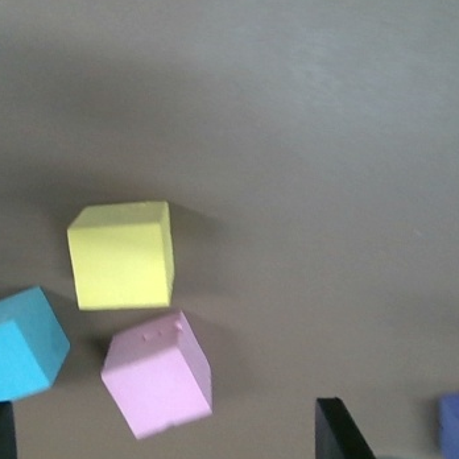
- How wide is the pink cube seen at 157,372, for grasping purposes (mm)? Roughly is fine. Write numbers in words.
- Seventy-eight millimetres.
